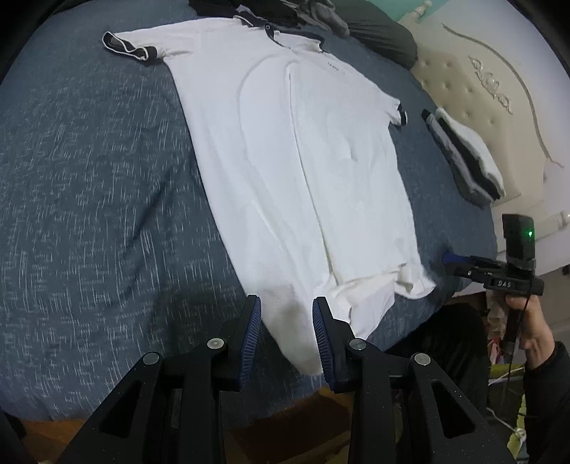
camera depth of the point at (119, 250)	134 mm.
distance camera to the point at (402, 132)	463 mm.
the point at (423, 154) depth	482 mm.
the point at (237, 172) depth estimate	202 mm.
